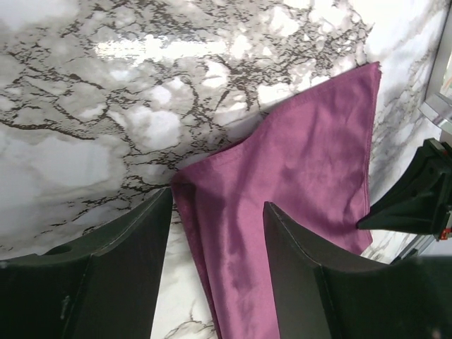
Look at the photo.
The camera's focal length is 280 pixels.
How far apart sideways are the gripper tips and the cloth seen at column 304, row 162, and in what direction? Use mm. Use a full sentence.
For the fingers to line up with the cloth, the hand should shift 70 millimeters right.

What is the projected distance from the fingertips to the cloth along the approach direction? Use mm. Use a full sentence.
The axial distance from the jaws to the cloth is 74 millimeters.

